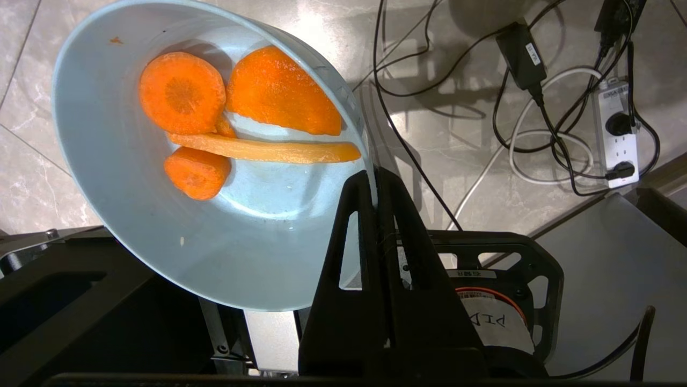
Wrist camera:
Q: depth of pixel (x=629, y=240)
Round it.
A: Depth: 70 centimeters.
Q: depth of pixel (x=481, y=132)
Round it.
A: Depth: 74 centimeters.
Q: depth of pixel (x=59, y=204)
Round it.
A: Depth: 92 centimeters.
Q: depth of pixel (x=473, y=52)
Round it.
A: Depth: 67 centimeters.
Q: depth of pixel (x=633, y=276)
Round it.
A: Depth: 65 centimeters.
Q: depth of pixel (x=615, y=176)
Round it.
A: Depth: 74 centimeters.
